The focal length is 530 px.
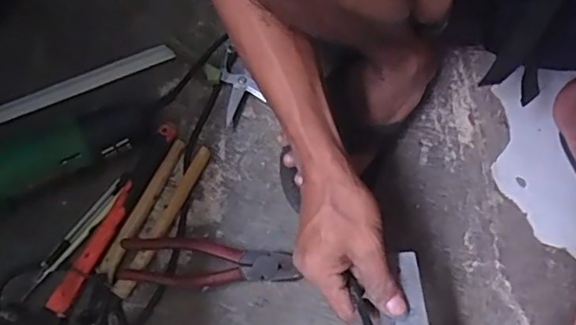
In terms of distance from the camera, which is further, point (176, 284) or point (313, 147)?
point (176, 284)

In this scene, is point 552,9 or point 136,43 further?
point 136,43

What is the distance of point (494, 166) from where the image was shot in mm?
603

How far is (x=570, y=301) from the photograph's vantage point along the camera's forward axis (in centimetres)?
53.6

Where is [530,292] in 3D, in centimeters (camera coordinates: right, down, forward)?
(24.7, 13.3, 54.5)

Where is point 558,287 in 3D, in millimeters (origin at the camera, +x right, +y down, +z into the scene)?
(274, 126, 542)

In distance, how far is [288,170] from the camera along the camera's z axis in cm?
60.9

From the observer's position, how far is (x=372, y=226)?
416 millimetres

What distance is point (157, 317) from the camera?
54.5 centimetres

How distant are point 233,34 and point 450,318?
34.9cm

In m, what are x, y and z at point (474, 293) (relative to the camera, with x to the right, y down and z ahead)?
(0.191, 0.135, 0.550)

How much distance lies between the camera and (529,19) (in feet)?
1.541

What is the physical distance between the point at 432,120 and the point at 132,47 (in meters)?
0.395

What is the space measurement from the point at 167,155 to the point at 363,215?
28.4 cm

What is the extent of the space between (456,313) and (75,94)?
0.505 m

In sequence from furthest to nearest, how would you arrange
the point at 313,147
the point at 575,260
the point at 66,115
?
the point at 66,115
the point at 575,260
the point at 313,147

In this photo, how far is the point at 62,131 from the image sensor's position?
0.603 metres

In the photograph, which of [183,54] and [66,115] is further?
[183,54]

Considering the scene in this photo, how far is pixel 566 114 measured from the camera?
0.588 m

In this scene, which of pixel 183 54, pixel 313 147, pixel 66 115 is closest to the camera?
pixel 313 147

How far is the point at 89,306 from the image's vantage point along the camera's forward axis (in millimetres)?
546

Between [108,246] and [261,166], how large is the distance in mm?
188

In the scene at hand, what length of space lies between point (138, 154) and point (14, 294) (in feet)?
0.633
